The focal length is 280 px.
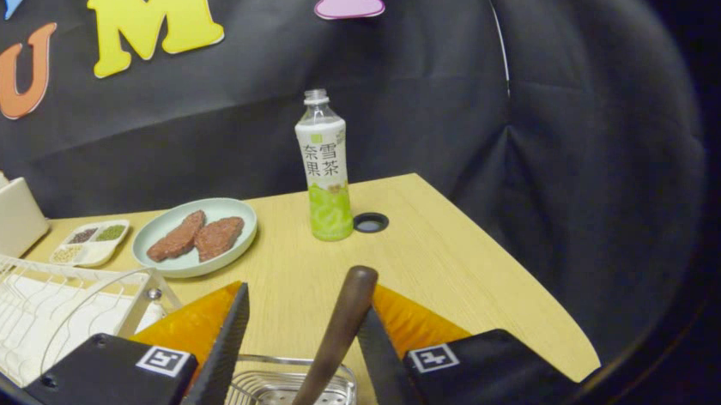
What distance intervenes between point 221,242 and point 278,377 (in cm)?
23.0

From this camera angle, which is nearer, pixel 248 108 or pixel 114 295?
pixel 114 295

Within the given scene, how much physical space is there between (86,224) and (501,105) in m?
1.113

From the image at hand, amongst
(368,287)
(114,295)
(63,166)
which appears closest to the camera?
(368,287)

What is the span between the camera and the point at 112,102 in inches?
15.51

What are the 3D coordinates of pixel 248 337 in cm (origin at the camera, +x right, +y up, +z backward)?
(-9.2, -14.5, -20.8)

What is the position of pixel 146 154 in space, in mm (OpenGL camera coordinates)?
(-477, 117, -478)

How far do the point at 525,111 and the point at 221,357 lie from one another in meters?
0.792

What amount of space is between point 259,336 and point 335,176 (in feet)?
0.702

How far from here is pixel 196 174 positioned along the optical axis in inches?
21.27

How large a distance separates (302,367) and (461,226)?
0.282 m

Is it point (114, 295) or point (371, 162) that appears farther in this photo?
point (371, 162)

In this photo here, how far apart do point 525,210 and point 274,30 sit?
2.716 feet

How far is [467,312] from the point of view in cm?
22.7

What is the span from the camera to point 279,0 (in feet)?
1.378

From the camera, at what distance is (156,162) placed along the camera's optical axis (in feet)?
1.625

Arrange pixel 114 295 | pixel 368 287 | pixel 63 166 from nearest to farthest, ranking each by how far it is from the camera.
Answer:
pixel 368 287
pixel 114 295
pixel 63 166

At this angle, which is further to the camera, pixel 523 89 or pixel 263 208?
pixel 523 89

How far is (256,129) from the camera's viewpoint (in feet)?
1.775

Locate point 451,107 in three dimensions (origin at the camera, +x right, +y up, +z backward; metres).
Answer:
(0.244, 0.263, -0.639)

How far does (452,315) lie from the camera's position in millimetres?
228

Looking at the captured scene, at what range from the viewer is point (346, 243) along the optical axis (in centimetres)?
35.3

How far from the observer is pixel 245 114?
1.703 ft
